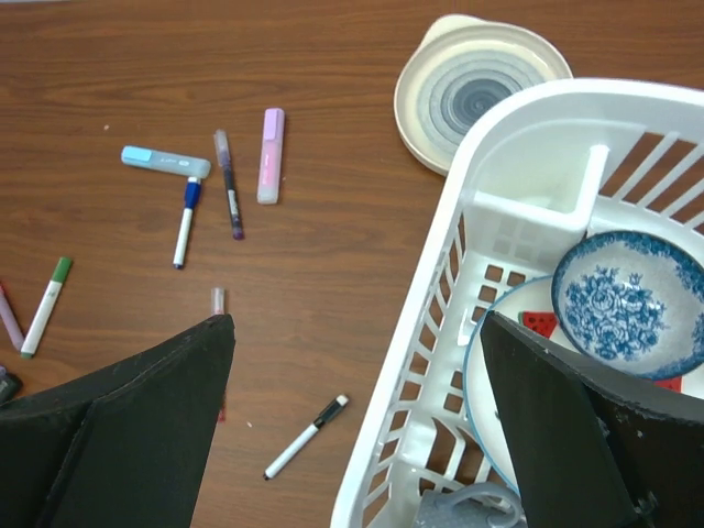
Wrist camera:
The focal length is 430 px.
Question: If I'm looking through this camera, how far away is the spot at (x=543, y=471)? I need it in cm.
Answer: 10.0

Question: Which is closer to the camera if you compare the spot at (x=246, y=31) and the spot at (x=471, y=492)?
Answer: spot at (x=471, y=492)

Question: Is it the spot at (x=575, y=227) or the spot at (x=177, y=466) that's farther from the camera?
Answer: spot at (x=575, y=227)

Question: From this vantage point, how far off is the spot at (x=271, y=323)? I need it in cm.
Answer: 46.0

